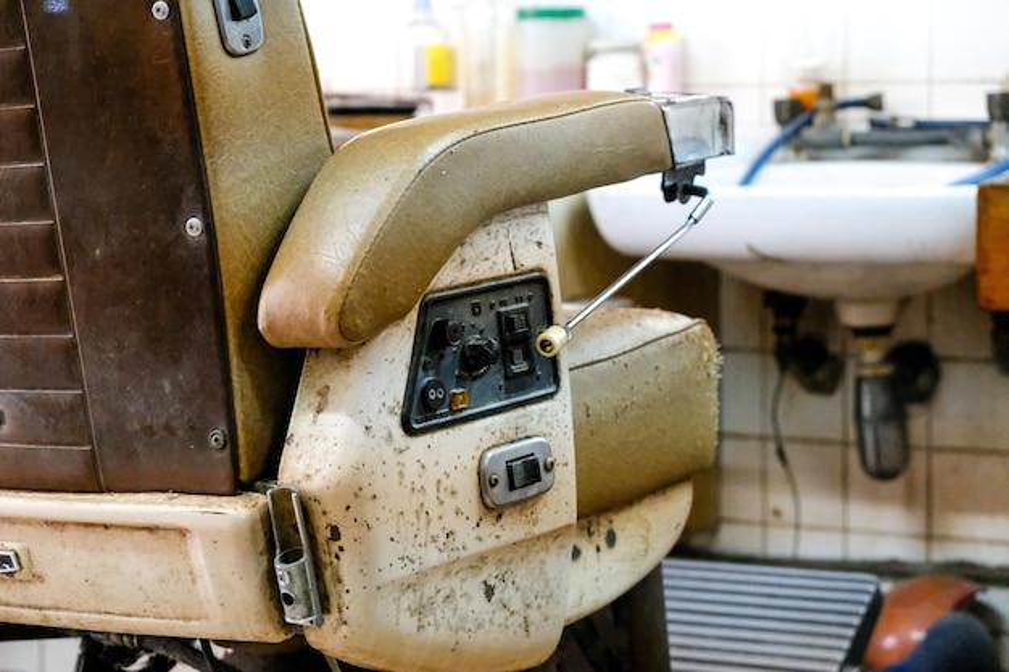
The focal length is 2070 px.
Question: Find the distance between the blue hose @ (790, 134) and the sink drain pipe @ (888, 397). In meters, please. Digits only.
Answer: 0.40

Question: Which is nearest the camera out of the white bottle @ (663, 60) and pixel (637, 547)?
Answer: pixel (637, 547)

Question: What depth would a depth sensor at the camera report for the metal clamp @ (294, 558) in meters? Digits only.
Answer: 1.84

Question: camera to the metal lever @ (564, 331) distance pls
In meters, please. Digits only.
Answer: 1.92

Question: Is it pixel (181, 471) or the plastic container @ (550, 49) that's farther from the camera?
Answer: plastic container @ (550, 49)

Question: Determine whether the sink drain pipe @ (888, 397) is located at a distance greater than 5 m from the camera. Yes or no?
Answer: No

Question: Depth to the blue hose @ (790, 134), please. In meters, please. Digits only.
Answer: 2.94

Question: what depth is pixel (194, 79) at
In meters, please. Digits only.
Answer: 1.80

